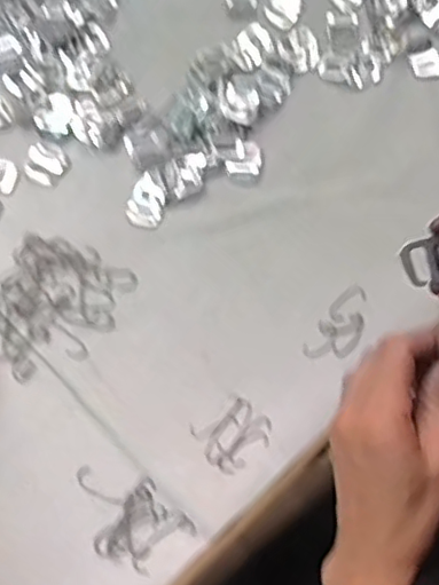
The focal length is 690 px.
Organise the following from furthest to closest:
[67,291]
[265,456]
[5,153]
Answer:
[5,153] > [67,291] > [265,456]

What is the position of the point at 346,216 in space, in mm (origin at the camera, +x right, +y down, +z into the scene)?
(103, -60, 559)

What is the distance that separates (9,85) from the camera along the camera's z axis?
2.043 ft

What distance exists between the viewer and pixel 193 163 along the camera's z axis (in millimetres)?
574

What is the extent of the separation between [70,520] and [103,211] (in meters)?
0.239

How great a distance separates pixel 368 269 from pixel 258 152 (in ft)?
0.431

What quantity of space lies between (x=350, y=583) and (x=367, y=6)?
19.31 inches

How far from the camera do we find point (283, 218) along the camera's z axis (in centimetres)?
56.0

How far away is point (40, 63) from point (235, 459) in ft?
1.217

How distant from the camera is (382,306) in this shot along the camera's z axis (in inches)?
20.15

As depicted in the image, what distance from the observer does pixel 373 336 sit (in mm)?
505

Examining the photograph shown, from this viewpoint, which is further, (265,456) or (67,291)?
(67,291)

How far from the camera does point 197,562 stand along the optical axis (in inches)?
17.91

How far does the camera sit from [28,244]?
56.3cm

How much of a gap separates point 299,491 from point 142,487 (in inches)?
4.42

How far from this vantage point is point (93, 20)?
0.635 meters

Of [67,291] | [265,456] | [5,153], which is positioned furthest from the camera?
[5,153]

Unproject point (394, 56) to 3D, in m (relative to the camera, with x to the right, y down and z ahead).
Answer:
(0.149, -0.196, 0.602)

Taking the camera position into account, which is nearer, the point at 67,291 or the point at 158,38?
the point at 67,291

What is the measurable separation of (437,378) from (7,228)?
37.5 centimetres

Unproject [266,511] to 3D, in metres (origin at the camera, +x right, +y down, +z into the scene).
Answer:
(0.033, 0.155, 0.470)

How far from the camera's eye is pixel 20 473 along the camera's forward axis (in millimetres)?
494

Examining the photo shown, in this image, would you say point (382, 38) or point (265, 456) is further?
point (382, 38)
